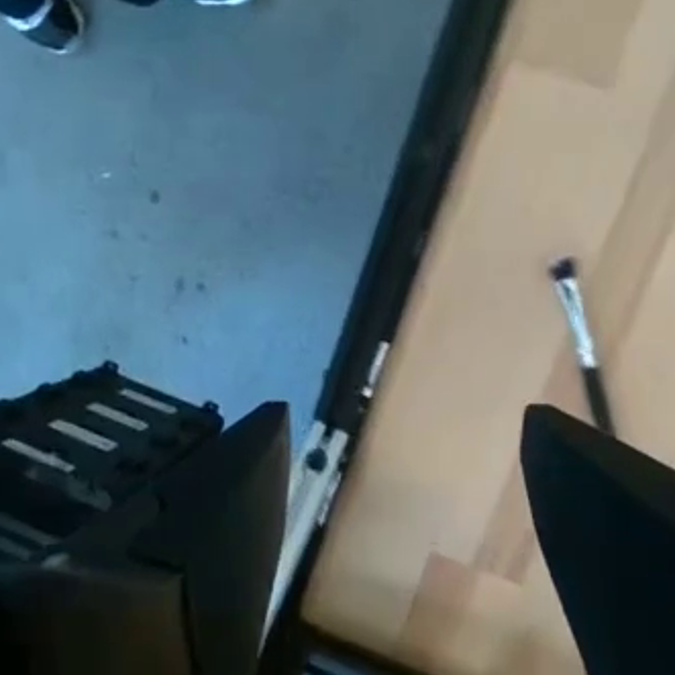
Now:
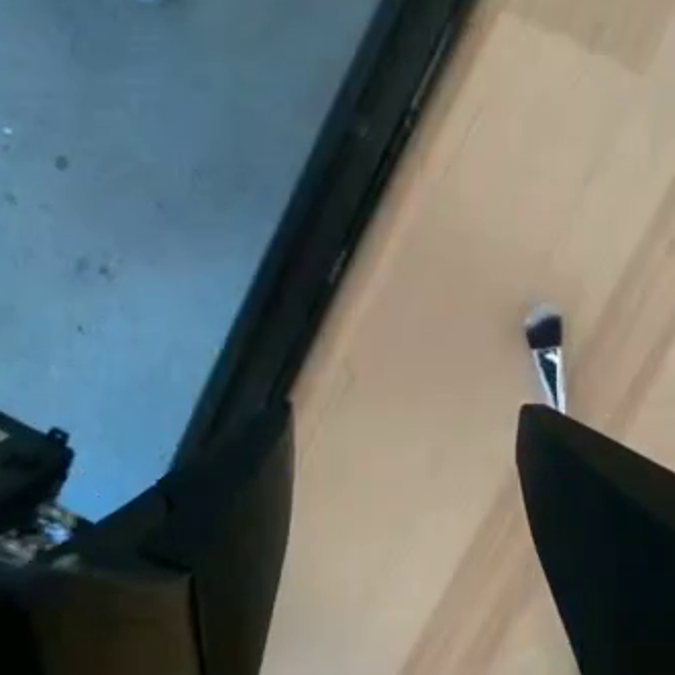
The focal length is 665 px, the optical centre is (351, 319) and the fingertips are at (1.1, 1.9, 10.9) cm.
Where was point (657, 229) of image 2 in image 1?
[633, 191]
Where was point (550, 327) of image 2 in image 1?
[566, 265]
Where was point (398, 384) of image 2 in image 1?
[466, 318]
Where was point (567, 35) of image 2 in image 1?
[558, 71]
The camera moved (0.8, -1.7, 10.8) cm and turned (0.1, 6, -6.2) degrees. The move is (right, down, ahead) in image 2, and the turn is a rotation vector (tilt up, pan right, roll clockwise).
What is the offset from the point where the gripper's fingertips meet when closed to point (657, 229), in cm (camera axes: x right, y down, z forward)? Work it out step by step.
In image 1: (633, 191)
Lens distortion: small
Corrected for the turn = (633, 191) rotated by (-0.1, -6, 6.2) degrees = (566, 223)
Disparity in x = 566 − 657 = -91 px
Pixels from centre = 566 − 351 = 215 px
Depth = (focal length × move right − pixels from centre × move ahead) / disparity = (665 × 0.8 − 215 × 10.8) / (-91) = (532 − 2322) / (-91) = -1790 / (-91) = 19.7 cm
Right of the camera = (x − centre x) × depth / focal length = (657 − 351) × 19.7 / 665 = 9.1 cm
Down from the camera = (y − centre y) × depth / focal length = (229 − 319) × 19.7 / 665 = -2.7 cm
From the fingertips = (right, down, depth) − fingertips = (9.1, -2.7, 19.7) − (1.1, 1.9, 10.9) = (8.0, -4.6, 8.8) cm
Between the fingers? no
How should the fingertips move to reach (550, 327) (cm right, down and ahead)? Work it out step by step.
In image 1: (566, 265)
Lens distortion: small
Corrected for the turn = (566, 265) rotated by (-0.1, -6, 6.2) degrees = (496, 287)
Disparity in x = 496 − 550 = -54 px
Pixels from centre = 496 − 351 = 145 px
Depth = (focal length × move right − pixels from centre × move ahead) / disparity = (665 × 0.8 − 145 × 10.8) / (-54) = (532 − 1566) / (-54) = -1034 / (-54) = 19.1 cm
Right of the camera = (x − centre x) × depth / focal length = (550 − 351) × 19.1 / 665 = 5.7 cm
Down from the camera = (y − centre y) × depth / focal length = (327 − 319) × 19.1 / 665 = 0.2 cm
From the fingertips = (right, down, depth) − fingertips = (5.7, 0.2, 19.1) − (1.1, 1.9, 10.9) = (4.6, -1.7, 8.2) cm
Between the fingers? no
